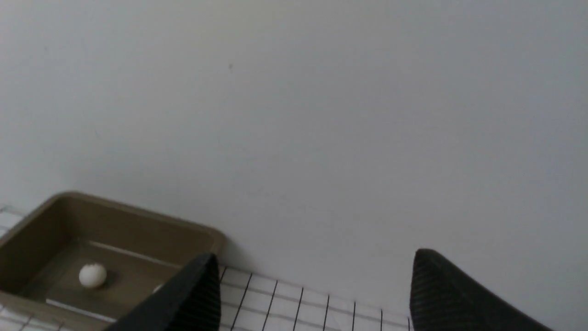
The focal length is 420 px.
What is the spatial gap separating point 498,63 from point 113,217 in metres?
0.620

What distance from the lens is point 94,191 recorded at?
71.0 centimetres

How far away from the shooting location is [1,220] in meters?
0.764

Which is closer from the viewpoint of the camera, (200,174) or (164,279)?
(200,174)

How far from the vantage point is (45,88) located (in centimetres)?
60.9

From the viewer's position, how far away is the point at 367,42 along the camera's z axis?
1.552 ft

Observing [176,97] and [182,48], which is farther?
[176,97]

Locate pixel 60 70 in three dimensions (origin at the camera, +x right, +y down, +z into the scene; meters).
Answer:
(-0.339, -0.143, 0.586)

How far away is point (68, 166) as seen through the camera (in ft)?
2.267

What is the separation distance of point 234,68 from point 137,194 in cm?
30.2

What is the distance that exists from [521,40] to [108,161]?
0.594 m

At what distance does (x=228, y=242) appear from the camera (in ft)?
2.329

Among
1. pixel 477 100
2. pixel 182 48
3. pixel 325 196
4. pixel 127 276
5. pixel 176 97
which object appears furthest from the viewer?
pixel 127 276

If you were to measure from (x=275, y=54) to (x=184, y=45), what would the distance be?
0.381 feet

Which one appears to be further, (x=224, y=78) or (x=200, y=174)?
(x=200, y=174)

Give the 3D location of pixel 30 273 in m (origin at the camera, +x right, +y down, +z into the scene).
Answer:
(-0.424, 0.157, 0.650)

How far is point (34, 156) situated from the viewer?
696 mm

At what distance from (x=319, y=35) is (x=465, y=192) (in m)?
0.280

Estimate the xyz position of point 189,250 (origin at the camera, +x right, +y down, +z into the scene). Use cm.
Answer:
(-19.3, 13.2, 71.3)

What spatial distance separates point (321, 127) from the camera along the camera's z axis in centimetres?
54.5

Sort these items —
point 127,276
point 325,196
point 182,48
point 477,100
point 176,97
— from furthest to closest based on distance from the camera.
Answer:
point 127,276 > point 325,196 > point 176,97 > point 182,48 > point 477,100

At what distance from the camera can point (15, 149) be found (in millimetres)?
697

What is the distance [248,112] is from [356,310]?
410mm
